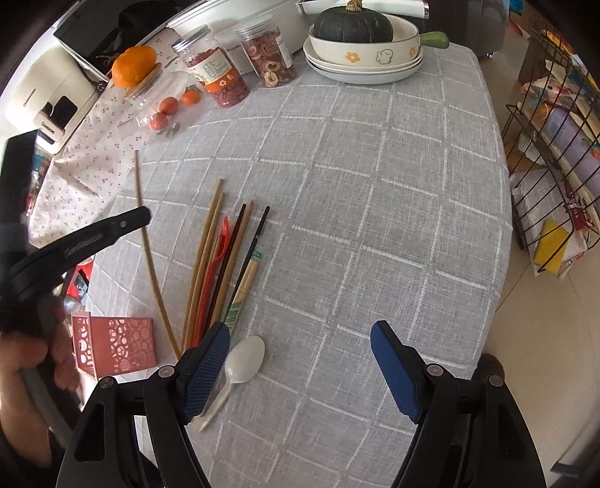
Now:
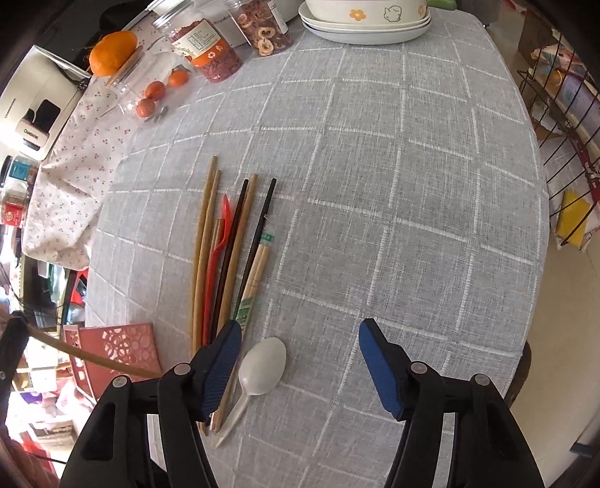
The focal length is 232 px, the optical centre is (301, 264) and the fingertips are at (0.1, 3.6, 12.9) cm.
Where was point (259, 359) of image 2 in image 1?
[242, 354]
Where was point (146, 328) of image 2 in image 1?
[146, 322]
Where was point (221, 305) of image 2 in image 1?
[215, 307]
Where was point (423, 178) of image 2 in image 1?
[390, 212]
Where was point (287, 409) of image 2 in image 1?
[263, 398]
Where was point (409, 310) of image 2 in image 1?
[367, 321]
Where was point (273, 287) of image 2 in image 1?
[259, 295]
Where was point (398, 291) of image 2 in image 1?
[359, 305]
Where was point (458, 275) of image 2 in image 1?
[412, 295]
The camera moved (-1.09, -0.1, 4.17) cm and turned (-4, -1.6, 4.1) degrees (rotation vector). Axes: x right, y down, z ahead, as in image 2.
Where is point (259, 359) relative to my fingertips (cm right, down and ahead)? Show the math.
In image 1: (242, 354)
Lens distortion: too large to triangulate
Depth by eye ≈ 17.3 cm
Right of the camera ≈ -3.4 cm
Down from the camera ≈ 7.7 cm
Offset = (right, down, depth) - fingertips = (-3.4, 7.7, 17.3) - (0.1, 3.6, 12.9) = (-3.5, 4.1, 4.4) cm
Would closing now pinch that exact spot? no
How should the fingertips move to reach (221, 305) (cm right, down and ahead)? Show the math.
In image 1: (215, 307)
Lens distortion: small
Corrected for the turn = (215, 307) rotated by (4, 1.6, -4.1) degrees = (226, 296)
Parallax in y = 296 - 305 = -9 px, too small to triangulate
Depth by eye ≈ 18.8 cm
Right of the camera ≈ -6.9 cm
Down from the camera ≈ 3.5 cm
Offset = (right, down, depth) - fingertips = (-6.9, 3.5, 18.8) - (0.1, 3.6, 12.9) = (-7.0, -0.1, 5.9) cm
Would closing now pinch that exact spot? no
